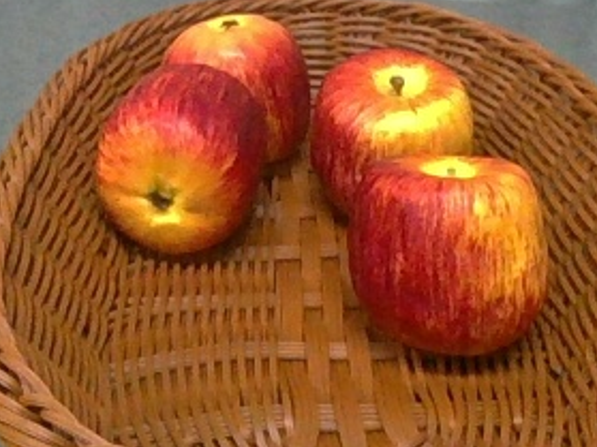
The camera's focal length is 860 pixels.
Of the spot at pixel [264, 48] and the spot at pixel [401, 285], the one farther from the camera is the spot at pixel [264, 48].
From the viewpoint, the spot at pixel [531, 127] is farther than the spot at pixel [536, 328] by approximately 6.7 cm.
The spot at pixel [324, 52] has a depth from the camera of 44.7 cm.
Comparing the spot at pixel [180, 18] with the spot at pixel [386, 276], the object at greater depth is the spot at pixel [180, 18].
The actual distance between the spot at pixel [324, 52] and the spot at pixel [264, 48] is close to 8.4 cm.
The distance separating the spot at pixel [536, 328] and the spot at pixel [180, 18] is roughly 22.4 cm.
